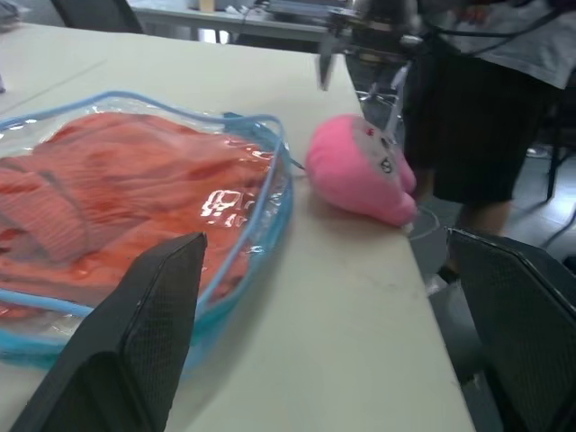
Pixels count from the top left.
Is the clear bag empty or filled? The clear bag is filled with orange-red fabric.
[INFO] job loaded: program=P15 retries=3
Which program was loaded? The loaded program was P15.
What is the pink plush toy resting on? It is resting on a pale cream-coloured tabletop.
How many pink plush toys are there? There is one pink plush toy.
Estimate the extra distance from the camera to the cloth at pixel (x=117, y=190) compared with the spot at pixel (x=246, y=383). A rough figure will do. 0.06 metres
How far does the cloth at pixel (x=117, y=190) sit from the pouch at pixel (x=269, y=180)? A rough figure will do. 0.10 metres
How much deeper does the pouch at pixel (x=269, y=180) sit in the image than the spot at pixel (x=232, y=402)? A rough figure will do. 0.11 metres
